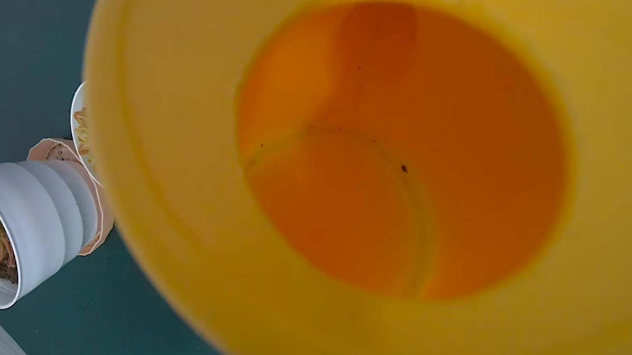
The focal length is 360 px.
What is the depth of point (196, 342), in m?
0.407
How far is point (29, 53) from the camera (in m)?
0.410
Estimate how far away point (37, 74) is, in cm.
41.3
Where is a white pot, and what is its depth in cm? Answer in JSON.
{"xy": [39, 194], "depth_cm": 33.2}
